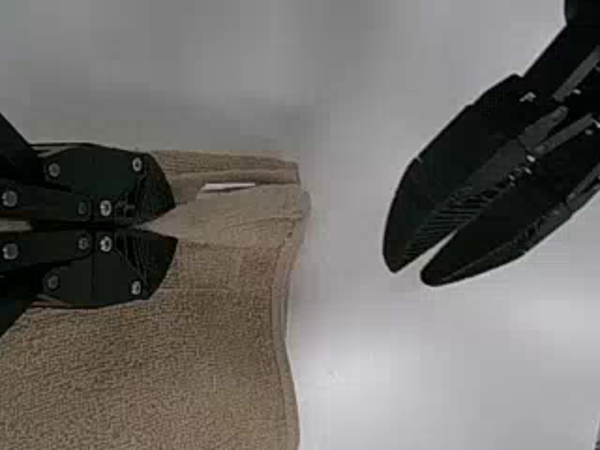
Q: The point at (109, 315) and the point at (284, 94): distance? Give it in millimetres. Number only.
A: 172
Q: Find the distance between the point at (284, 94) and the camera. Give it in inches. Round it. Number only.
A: 10
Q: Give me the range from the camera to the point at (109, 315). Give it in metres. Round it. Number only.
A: 0.24
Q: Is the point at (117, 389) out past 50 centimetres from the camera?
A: Nope
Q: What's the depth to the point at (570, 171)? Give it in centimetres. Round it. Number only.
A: 18
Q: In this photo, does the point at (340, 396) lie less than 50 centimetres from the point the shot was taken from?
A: Yep
